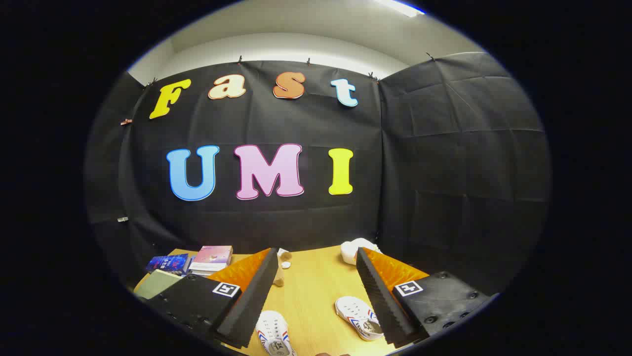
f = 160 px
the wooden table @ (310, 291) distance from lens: 44.3 centimetres
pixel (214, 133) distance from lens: 68.7 centimetres
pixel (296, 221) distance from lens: 86.7 centimetres
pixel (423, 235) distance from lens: 78.7 centimetres
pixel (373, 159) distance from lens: 103.0 centimetres
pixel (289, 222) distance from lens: 85.3 centimetres
